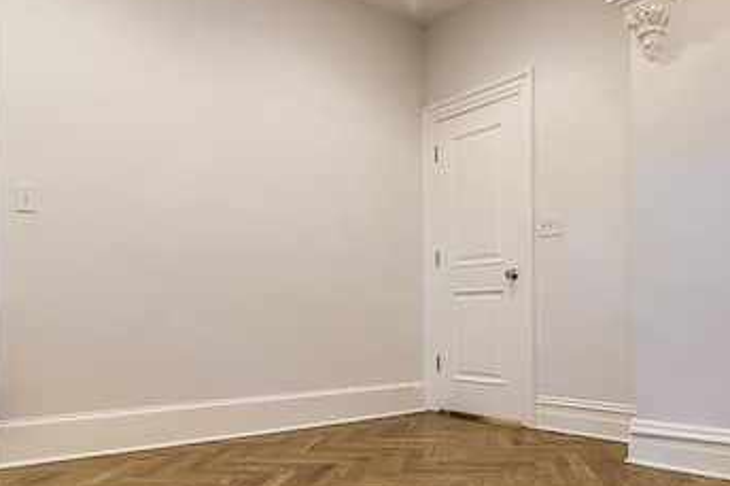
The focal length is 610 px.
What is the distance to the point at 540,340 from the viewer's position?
327 centimetres

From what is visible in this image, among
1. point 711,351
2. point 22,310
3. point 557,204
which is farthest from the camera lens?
point 557,204

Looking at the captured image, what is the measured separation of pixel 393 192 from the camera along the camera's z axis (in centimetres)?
398

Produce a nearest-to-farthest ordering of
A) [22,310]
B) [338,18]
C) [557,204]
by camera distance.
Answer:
1. [22,310]
2. [557,204]
3. [338,18]

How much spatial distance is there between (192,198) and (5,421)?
4.21ft

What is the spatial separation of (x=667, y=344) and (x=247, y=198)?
7.26 feet

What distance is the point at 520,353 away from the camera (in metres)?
3.37

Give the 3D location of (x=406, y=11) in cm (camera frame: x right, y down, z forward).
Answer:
(29, -143, 409)

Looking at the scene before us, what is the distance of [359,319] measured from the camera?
3.71m

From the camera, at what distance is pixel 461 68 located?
13.0 feet

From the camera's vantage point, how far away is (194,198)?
3.24 m

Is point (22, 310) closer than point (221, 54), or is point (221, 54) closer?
point (22, 310)

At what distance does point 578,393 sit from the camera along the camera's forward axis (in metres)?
3.03

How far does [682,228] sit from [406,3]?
236 cm

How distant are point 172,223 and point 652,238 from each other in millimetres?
2233

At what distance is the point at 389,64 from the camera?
4088 mm

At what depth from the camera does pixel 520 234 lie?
3.45m

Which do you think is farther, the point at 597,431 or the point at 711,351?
the point at 597,431

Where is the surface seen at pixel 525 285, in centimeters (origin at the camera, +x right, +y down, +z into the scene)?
(91, 25, 338)

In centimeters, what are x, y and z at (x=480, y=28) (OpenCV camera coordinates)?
(73, -128, 387)

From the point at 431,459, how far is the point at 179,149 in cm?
195

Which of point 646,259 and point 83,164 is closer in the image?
point 646,259

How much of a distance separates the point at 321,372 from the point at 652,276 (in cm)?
189
